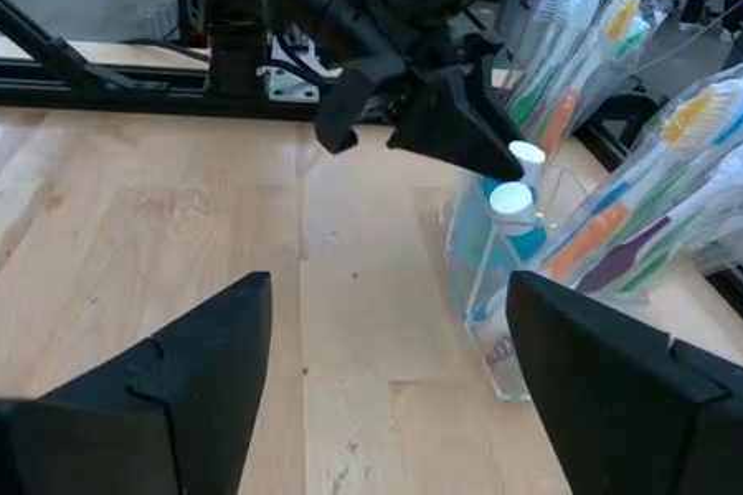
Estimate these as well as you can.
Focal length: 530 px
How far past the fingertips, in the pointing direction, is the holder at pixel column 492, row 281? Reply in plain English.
Moving straight along its axis, the tool tip reaches the level of the holder at pixel column 492, row 281 after 7 inches.
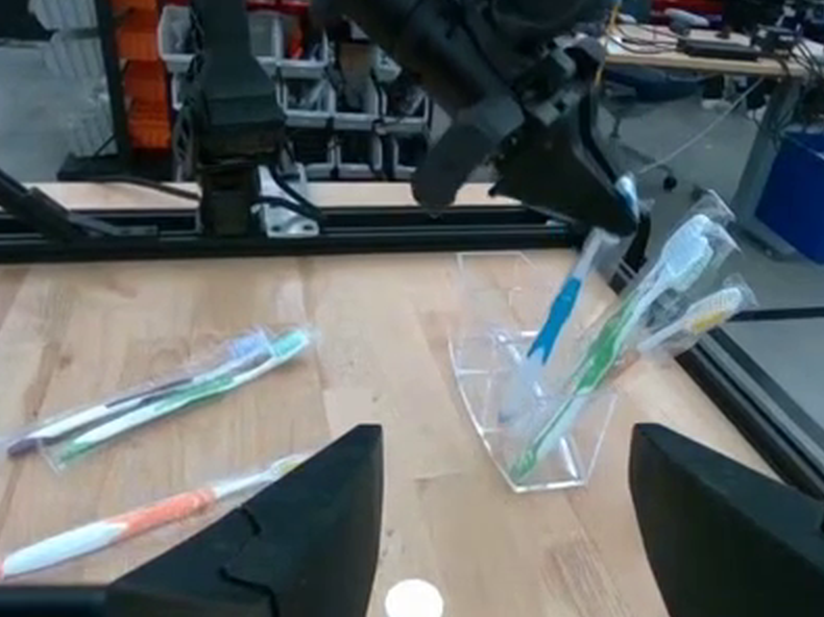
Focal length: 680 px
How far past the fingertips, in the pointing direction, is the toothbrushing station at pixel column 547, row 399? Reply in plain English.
Moving straight along its axis, the tool tip reaches the level of the toothbrushing station at pixel column 547, row 399 after 11 inches.
